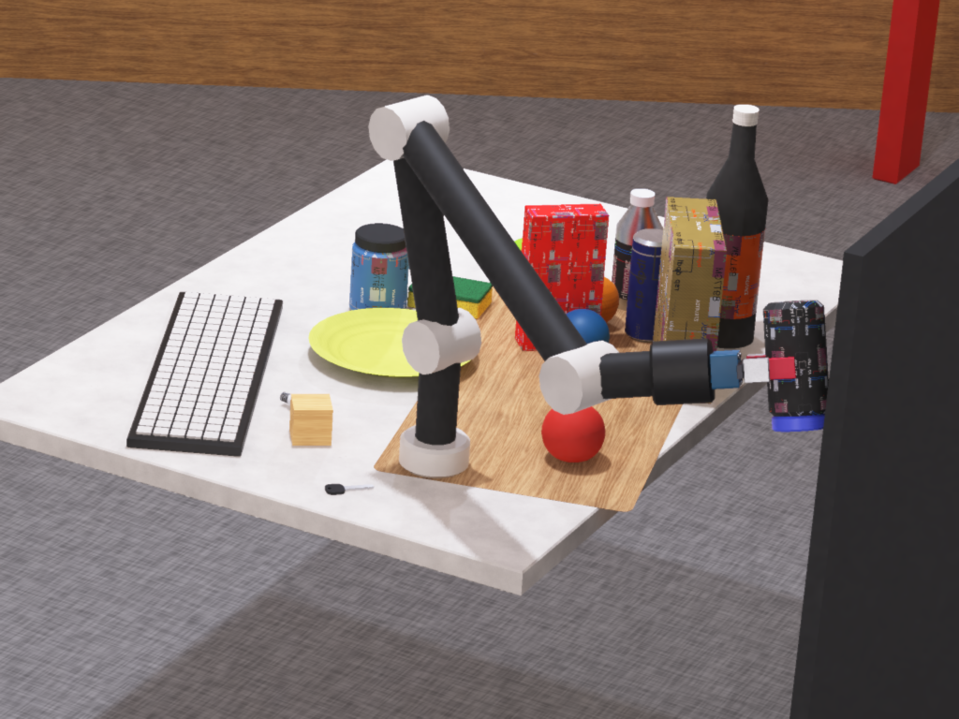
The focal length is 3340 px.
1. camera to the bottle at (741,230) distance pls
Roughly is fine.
~4.1 metres
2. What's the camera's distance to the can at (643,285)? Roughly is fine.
~4.1 metres
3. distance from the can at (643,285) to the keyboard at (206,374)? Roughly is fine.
~0.6 metres
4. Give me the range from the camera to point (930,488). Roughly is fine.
~3.6 metres
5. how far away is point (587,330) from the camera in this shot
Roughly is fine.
~4.0 metres
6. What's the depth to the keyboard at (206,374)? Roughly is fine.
~3.9 metres
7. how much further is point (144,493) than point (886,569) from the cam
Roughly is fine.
~1.7 metres
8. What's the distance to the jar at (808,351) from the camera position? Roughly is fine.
~3.3 metres
